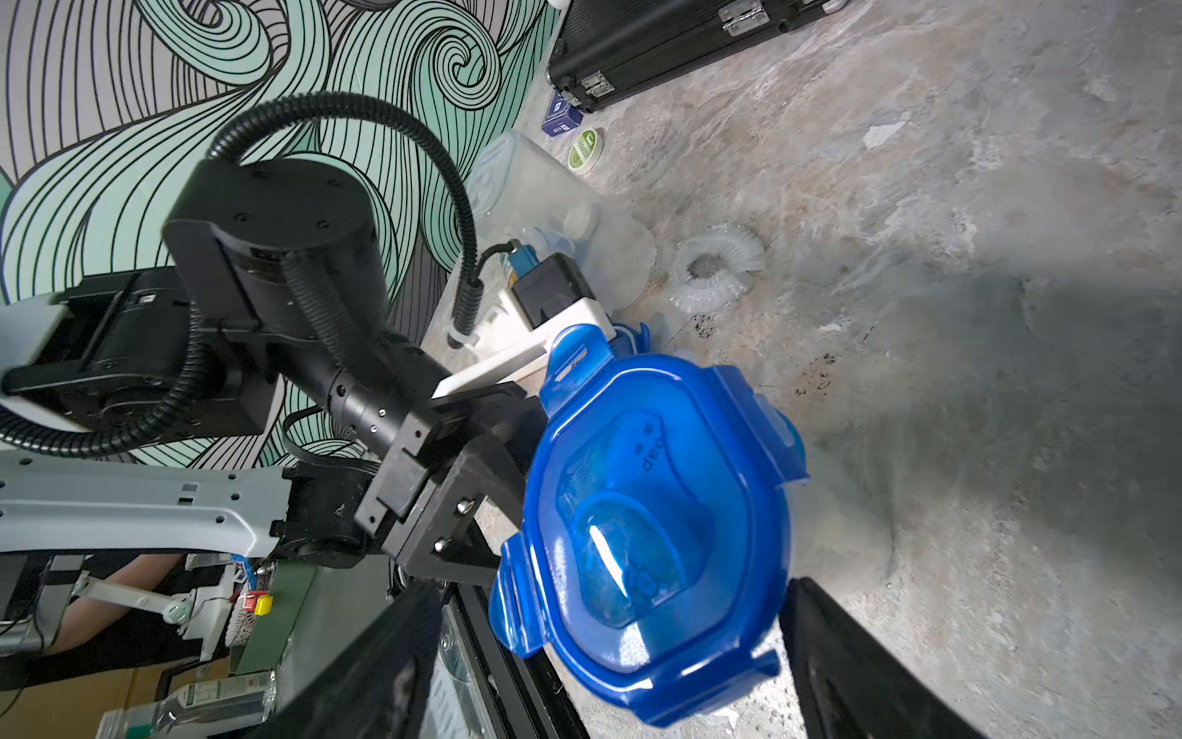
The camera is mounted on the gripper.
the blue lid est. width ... 7.0 centimetres
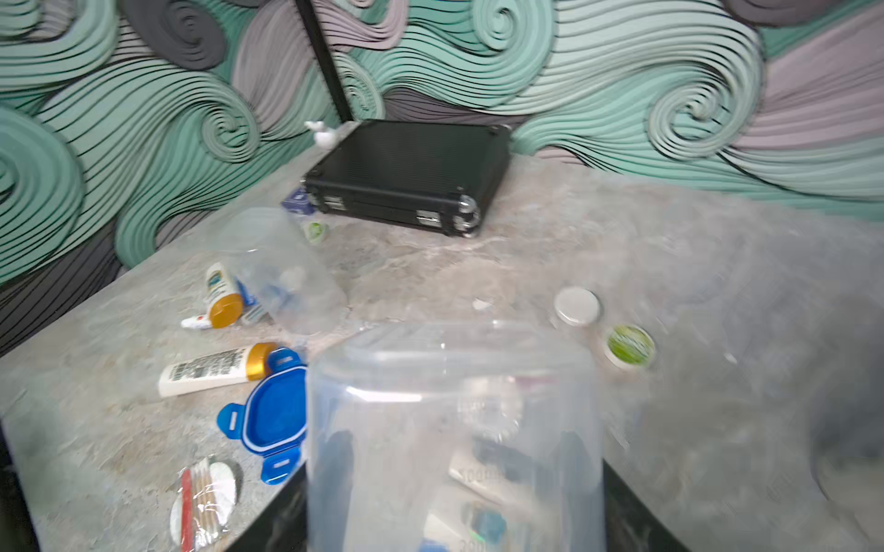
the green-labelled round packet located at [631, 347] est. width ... 5.1 centimetres
